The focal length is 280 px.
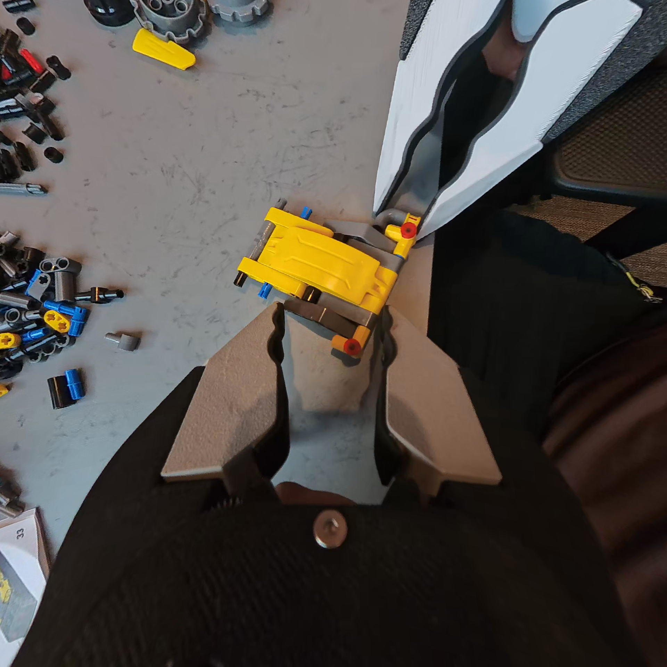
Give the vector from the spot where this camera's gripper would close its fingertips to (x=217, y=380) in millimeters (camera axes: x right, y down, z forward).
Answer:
(-36, 30, -65)

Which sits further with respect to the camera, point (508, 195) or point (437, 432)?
point (508, 195)

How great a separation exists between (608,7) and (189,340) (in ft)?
0.710

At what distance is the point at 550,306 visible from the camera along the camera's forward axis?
245 mm

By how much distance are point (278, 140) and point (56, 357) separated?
0.577ft

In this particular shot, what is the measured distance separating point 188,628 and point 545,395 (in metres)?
0.278

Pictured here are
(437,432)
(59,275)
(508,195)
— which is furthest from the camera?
(508,195)

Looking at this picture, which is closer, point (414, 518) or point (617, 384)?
point (414, 518)

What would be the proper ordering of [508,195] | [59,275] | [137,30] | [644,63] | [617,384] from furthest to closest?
1. [508,195]
2. [617,384]
3. [137,30]
4. [59,275]
5. [644,63]

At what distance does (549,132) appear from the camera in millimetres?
113

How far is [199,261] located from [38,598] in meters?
0.186

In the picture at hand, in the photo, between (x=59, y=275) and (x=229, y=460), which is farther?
(x=59, y=275)

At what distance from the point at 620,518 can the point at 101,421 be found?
306 millimetres

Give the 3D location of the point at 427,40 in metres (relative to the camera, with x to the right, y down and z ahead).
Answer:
(0.039, -0.123, 0.117)

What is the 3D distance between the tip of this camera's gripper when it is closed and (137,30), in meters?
0.214

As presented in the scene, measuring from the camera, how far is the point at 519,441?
69 millimetres

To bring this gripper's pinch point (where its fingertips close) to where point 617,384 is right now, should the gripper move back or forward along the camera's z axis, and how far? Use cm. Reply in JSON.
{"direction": "forward", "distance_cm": 4.9}

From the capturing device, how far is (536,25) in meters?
0.121

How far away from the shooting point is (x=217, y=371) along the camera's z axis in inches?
3.55

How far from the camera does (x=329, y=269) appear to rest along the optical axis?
5.26 inches

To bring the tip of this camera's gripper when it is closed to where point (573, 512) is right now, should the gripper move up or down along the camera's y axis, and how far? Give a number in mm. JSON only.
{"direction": "down", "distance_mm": 51}

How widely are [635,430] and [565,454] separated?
44 millimetres

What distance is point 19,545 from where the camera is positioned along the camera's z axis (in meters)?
0.139

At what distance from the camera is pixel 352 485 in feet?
0.488

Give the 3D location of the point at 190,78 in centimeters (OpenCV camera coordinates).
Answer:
(-8.8, -15.7, 17.2)

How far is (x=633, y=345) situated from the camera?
223 mm

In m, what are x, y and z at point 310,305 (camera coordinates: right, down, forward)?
(-0.011, -0.014, 0.140)
